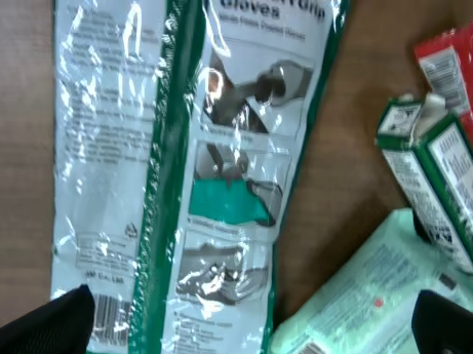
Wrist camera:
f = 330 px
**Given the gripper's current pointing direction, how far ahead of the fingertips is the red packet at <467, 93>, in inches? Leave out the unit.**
3.7

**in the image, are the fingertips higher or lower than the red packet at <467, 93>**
lower

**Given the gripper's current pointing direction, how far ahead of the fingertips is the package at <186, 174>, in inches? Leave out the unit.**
3.3

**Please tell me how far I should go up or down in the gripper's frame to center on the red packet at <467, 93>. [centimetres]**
up by 4.4

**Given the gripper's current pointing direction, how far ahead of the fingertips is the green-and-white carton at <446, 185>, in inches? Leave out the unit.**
2.9

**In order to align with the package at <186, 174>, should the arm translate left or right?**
left

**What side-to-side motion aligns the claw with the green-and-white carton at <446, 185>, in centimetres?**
right by 9.3

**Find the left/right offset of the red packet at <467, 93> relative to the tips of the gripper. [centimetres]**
right by 10.4

